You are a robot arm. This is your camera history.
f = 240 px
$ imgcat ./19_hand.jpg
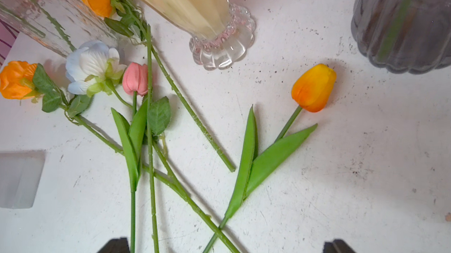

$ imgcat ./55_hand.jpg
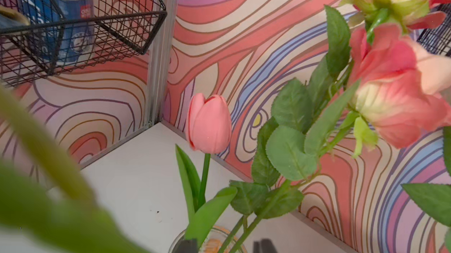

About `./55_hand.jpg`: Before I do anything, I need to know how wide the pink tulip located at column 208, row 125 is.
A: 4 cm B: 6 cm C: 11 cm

A

